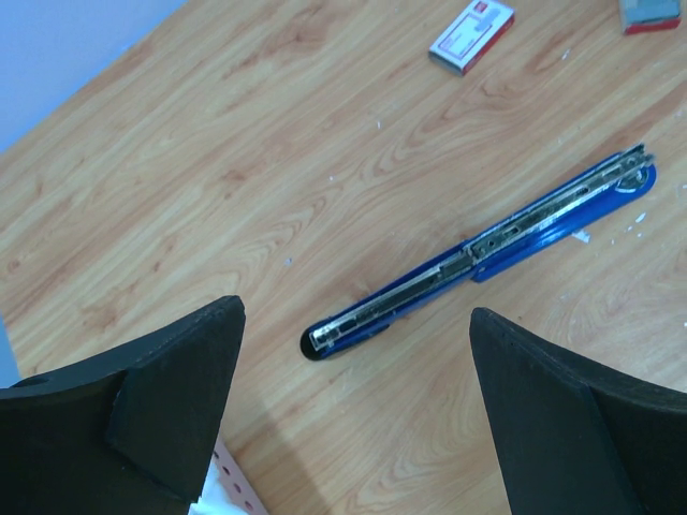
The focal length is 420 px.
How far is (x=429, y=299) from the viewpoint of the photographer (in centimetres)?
32.6

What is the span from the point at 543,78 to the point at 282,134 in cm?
23.5

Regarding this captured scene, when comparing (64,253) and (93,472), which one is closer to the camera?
(93,472)

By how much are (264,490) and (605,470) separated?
0.308 meters

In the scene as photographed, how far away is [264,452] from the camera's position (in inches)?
12.97

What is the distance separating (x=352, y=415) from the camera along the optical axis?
31.9cm

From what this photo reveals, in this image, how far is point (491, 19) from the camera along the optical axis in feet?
1.187

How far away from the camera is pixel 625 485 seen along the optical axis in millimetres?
67

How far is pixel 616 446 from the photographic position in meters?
0.068

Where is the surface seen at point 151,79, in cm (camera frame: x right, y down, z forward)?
(-22.2, -20.3, 46.5)

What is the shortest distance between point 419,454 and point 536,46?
347 mm

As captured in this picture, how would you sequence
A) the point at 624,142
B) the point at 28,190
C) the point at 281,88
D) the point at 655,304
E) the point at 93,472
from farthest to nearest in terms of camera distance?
1. the point at 28,190
2. the point at 281,88
3. the point at 624,142
4. the point at 655,304
5. the point at 93,472

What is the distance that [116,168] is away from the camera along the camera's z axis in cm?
44.5

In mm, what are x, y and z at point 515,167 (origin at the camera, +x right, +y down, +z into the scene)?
(133, -75, 335)

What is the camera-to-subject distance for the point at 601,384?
78 mm

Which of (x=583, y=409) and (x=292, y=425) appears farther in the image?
(x=292, y=425)

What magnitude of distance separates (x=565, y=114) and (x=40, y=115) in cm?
56.8

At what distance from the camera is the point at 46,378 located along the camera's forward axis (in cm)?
7.9

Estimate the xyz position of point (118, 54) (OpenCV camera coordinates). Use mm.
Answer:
(-273, -245, 489)

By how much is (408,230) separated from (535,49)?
7.56 inches

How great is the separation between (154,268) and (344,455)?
24.6cm

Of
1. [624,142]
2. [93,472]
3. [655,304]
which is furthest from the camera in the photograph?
[624,142]

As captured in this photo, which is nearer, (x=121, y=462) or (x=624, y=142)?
(x=121, y=462)
